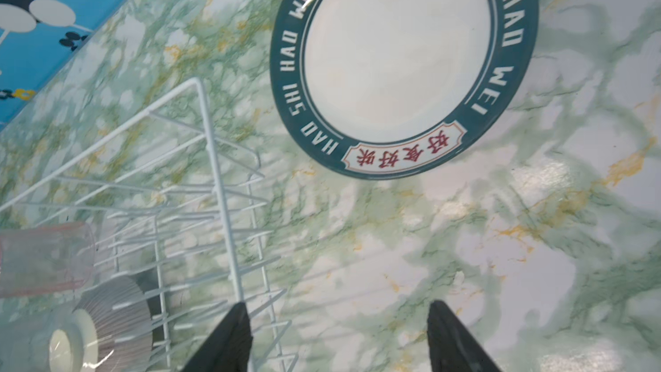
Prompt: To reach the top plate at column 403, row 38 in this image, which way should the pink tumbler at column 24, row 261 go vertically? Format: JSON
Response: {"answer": "up"}

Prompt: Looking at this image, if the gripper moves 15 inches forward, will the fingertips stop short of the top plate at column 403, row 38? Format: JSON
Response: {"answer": false}

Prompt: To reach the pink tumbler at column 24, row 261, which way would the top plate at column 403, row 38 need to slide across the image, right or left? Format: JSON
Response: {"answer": "left"}

